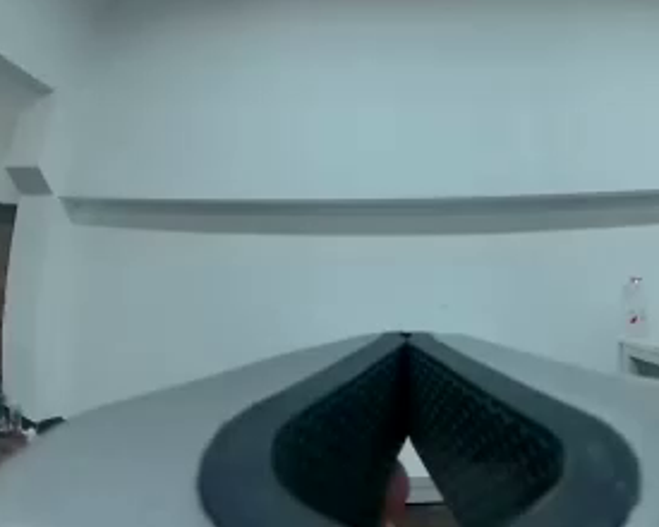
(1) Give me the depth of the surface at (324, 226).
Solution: Roughly 1.73 meters.
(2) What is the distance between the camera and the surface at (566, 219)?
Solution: I'd say 1.47 meters.
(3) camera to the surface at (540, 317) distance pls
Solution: It's roughly 1.50 meters from the lens.
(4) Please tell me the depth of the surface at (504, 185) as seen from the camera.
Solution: Roughly 1.41 meters.
